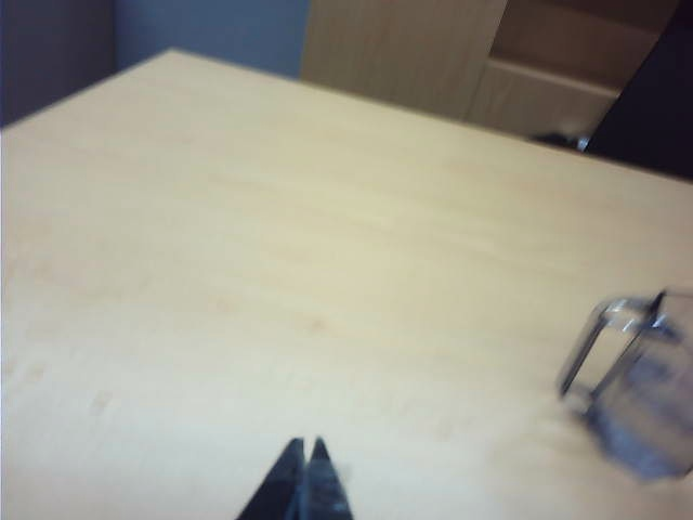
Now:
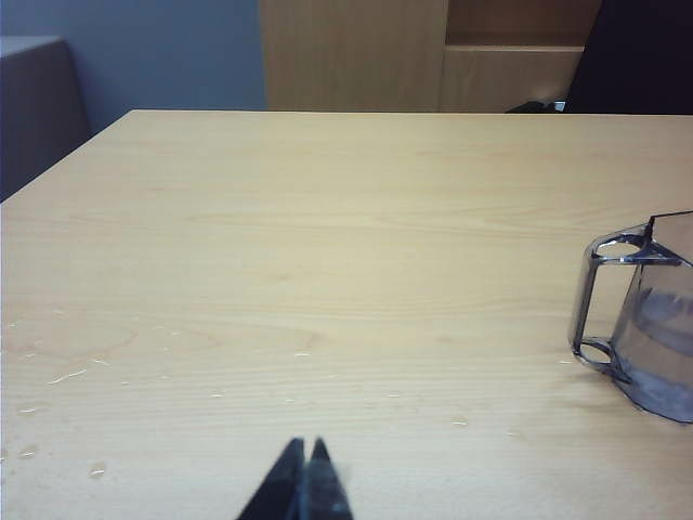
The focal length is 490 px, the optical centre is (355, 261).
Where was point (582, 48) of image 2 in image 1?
[617, 94]
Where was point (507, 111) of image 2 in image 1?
[531, 136]
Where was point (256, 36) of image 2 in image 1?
[302, 1]
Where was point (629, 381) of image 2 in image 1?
[604, 427]
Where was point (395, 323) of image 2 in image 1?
[396, 326]
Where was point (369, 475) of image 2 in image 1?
[351, 465]
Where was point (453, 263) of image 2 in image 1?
[458, 281]
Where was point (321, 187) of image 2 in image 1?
[344, 175]
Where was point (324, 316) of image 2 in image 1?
[330, 305]
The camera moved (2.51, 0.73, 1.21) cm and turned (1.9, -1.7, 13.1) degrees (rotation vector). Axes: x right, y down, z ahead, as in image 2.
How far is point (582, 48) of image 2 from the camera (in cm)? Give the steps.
Match in image 1: (617, 94)
Lens distortion: small
Without the rotation = (617, 94) rotated by (-1.9, 1.7, -13.1) degrees = (589, 53)
Parallax in x = 589 − 582 = 7 px, too small to triangulate
Depth by eye ≈ 141.6 cm
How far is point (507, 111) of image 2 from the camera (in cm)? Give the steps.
Match in image 1: (531, 136)
Lens distortion: small
Without the rotation = (531, 136) rotated by (-1.9, 1.7, -13.1) degrees = (514, 114)
Parallax in x = 514 − 507 = 7 px, too small to triangulate
Depth by eye ≈ 149.7 cm
